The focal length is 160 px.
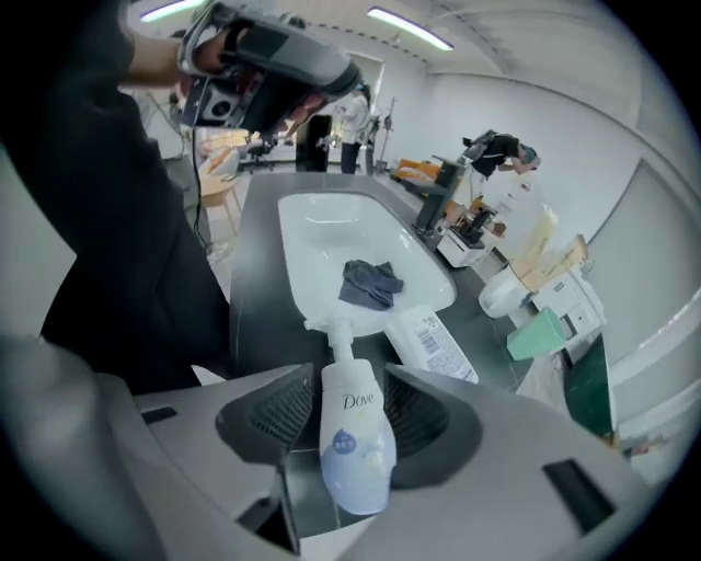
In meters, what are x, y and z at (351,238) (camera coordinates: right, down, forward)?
(0.001, -0.139, 0.516)

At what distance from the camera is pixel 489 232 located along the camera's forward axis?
1.59 metres

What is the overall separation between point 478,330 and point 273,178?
66.4cm

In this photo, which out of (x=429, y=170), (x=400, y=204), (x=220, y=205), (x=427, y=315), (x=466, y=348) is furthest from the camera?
(x=429, y=170)

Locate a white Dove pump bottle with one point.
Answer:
(353, 439)

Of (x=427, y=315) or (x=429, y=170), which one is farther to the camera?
(x=429, y=170)

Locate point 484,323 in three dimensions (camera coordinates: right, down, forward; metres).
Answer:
(0.238, 0.075, 0.243)

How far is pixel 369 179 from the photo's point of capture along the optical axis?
60.5cm

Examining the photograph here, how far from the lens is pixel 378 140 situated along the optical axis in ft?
9.44

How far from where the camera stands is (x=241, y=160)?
78.79 inches

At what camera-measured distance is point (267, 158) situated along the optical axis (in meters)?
2.23

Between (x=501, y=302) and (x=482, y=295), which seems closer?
(x=501, y=302)

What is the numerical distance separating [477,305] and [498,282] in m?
0.07

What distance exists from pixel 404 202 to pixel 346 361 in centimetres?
53.3

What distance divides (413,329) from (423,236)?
293 mm

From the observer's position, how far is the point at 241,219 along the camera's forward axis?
0.28 m

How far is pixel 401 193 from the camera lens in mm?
2641

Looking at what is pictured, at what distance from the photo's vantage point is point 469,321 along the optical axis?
0.24 metres
